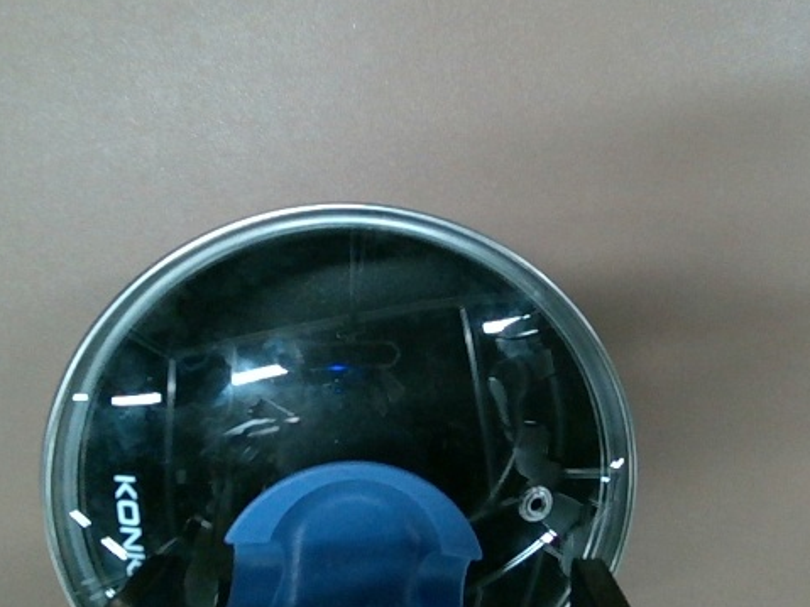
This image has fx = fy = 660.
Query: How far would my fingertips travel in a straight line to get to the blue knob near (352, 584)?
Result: 1.5 cm
